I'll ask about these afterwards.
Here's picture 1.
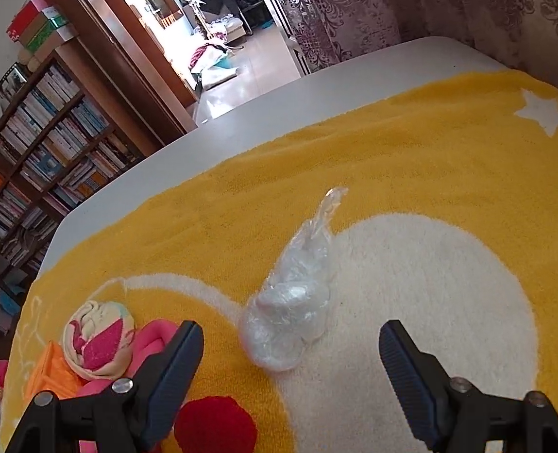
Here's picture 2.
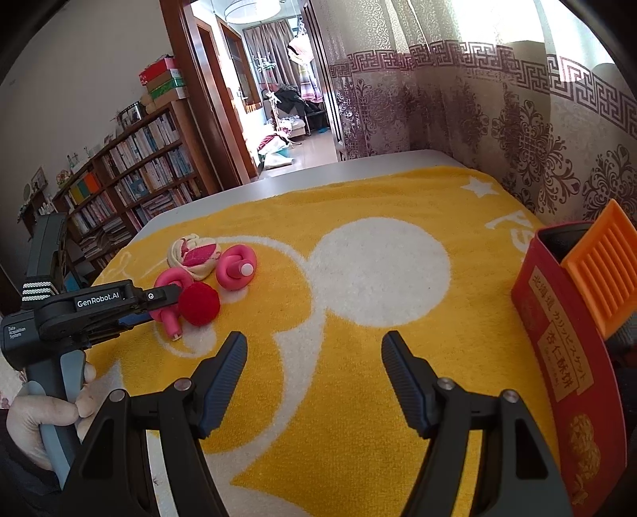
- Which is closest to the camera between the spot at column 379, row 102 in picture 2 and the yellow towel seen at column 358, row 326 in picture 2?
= yellow towel seen at column 358, row 326 in picture 2
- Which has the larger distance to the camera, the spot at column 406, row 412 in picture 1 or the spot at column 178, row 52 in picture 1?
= spot at column 178, row 52 in picture 1
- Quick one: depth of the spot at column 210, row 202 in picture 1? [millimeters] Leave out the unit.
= 268
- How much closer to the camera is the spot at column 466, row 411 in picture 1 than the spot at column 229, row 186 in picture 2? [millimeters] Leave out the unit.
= 1572
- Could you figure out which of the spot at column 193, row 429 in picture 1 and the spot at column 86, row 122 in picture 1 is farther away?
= spot at column 86, row 122 in picture 1
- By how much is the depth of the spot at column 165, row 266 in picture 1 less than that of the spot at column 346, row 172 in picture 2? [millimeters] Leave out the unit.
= 194
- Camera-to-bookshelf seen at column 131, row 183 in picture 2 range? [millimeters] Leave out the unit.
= 1341
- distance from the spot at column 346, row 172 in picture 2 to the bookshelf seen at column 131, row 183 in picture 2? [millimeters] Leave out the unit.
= 1722
